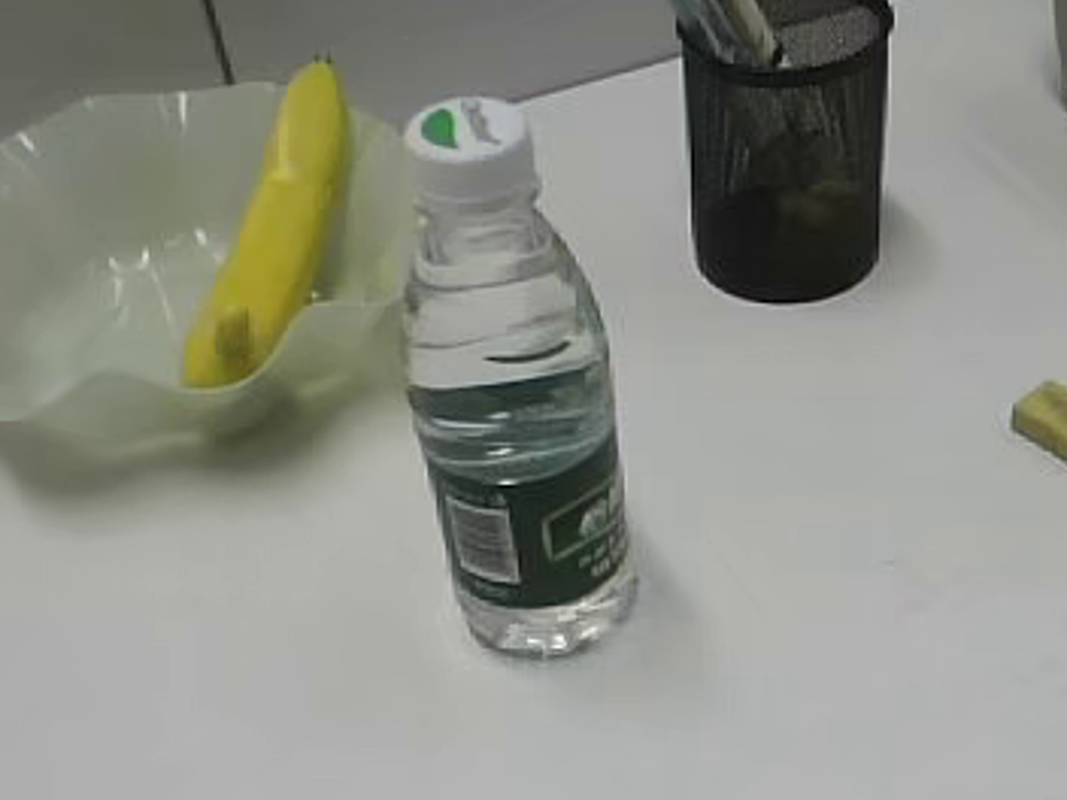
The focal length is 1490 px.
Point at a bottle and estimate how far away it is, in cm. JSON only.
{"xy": [501, 319], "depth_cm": 38.9}
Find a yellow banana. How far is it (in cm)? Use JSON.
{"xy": [259, 292], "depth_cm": 54.8}
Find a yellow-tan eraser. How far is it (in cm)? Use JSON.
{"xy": [1059, 419], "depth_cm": 52.5}
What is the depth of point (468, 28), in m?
0.695
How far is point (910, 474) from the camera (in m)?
0.527
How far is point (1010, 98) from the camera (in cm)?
70.4
